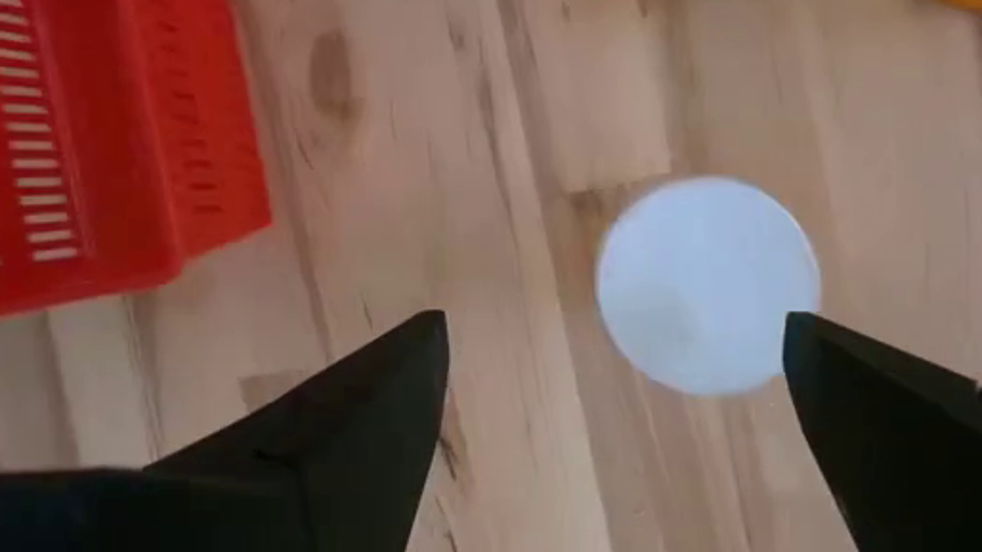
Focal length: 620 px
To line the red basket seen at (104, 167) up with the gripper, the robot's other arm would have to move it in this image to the right.
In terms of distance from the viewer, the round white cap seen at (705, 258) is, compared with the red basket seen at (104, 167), closer.
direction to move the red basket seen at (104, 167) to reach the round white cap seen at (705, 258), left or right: right
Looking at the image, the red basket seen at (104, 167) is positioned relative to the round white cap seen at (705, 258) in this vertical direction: up.
